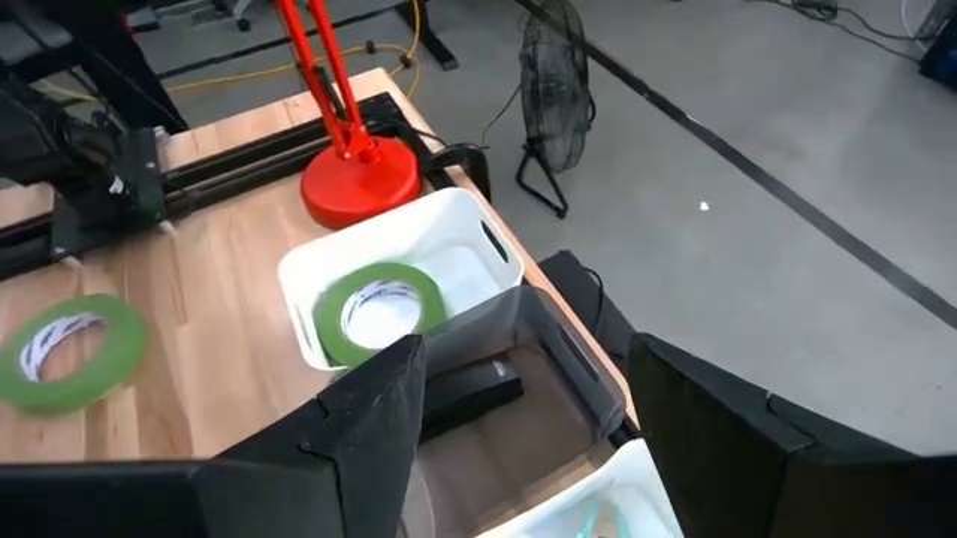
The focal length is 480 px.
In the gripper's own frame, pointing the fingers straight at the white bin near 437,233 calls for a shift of 65 mm left and 92 mm down.
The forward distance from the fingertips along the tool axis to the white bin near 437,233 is 407 mm.
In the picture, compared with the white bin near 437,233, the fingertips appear lower.
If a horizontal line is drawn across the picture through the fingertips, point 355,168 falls above it.
